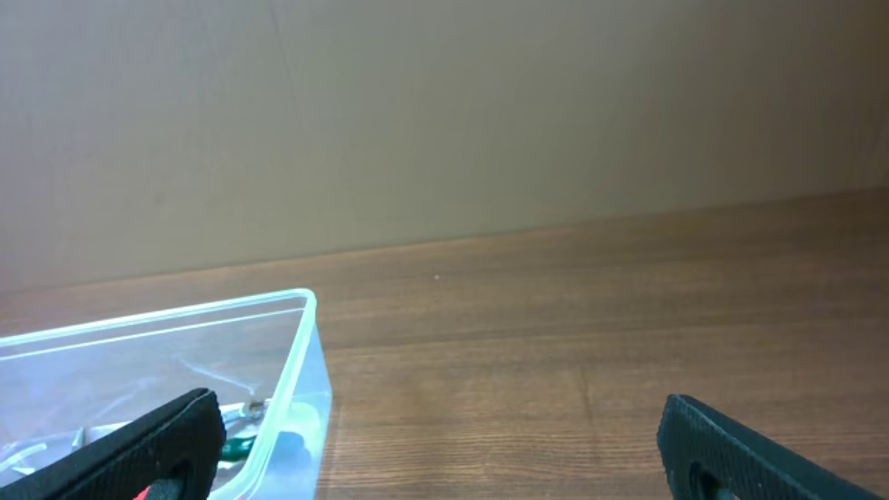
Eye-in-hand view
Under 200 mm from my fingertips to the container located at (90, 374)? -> no
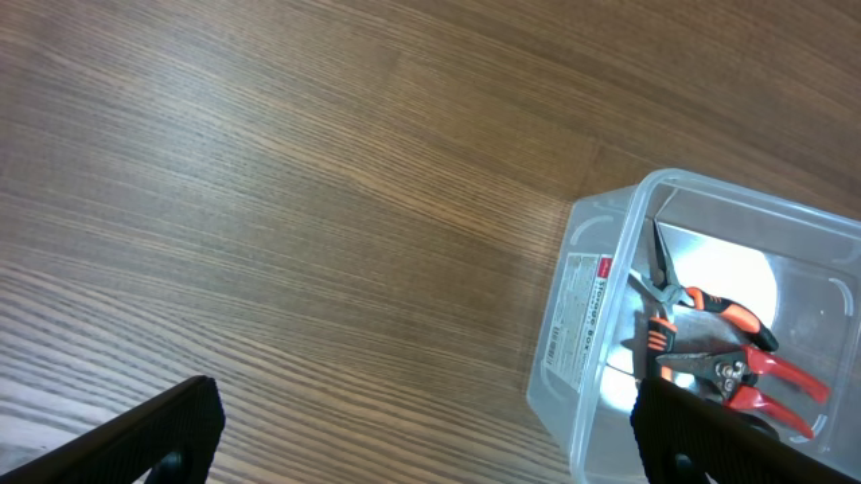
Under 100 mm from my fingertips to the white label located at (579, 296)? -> no
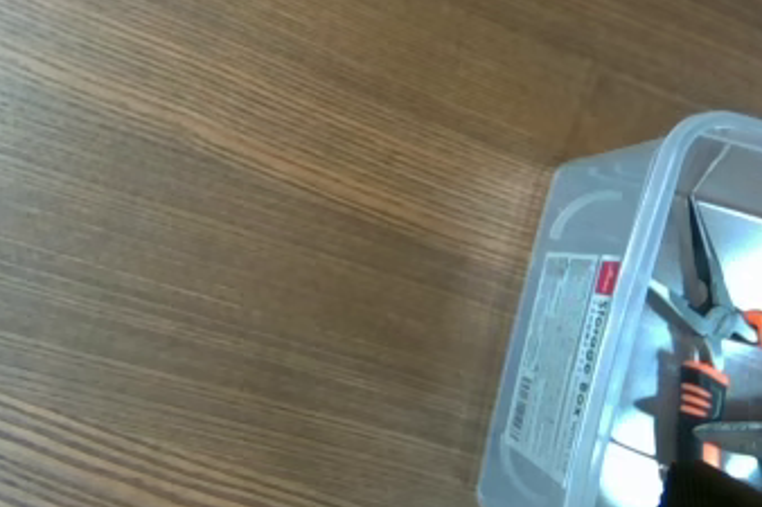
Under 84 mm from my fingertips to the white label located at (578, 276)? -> no
